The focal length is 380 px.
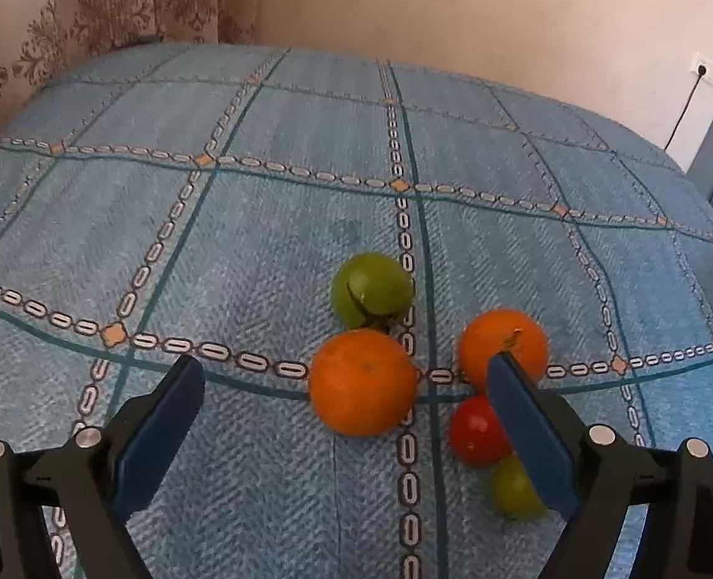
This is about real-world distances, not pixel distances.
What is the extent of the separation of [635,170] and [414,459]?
39.1 cm

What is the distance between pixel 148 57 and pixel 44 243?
0.300m

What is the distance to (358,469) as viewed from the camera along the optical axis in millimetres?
130

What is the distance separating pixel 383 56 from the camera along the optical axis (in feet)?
3.110

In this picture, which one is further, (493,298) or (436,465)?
(493,298)

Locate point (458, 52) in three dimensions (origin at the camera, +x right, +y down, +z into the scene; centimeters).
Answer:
(30.2, -67.5, 91.7)

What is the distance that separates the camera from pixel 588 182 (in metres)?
0.289

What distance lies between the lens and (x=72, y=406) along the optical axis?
0.379ft

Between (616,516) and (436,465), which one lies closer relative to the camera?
(616,516)

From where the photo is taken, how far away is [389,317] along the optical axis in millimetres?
154

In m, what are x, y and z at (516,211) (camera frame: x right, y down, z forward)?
(0.111, -0.052, 0.243)

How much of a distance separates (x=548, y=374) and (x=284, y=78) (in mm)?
326

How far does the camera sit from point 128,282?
0.156 meters

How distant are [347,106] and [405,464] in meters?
0.275

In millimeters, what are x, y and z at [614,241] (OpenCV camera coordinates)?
(196, -31, 240)

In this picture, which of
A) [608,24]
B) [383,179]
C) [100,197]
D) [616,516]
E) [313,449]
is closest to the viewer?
[616,516]

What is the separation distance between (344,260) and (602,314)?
0.517 ft

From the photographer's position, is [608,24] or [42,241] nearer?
[42,241]

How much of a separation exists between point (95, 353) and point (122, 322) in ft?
0.062

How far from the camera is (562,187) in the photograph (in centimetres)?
27.4

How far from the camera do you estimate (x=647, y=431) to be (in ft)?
0.489

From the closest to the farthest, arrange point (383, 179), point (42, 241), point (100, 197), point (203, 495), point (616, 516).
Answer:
point (616, 516)
point (203, 495)
point (42, 241)
point (100, 197)
point (383, 179)

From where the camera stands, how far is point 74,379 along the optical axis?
0.122 meters
